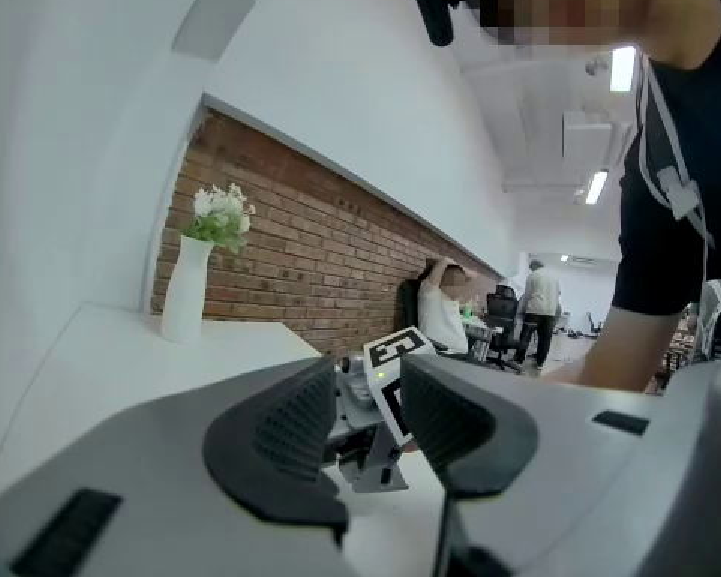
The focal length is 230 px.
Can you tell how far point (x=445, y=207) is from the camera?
Roughly 62.1 in from the viewpoint.
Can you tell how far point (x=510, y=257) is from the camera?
Roughly 159.6 in from the viewpoint.
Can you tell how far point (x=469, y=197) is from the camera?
Roughly 75.0 in from the viewpoint.
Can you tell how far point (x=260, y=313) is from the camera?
Roughly 35.2 in from the viewpoint.
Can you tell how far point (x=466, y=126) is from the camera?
Roughly 64.3 in from the viewpoint.
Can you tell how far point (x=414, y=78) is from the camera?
Roughly 39.3 in from the viewpoint.
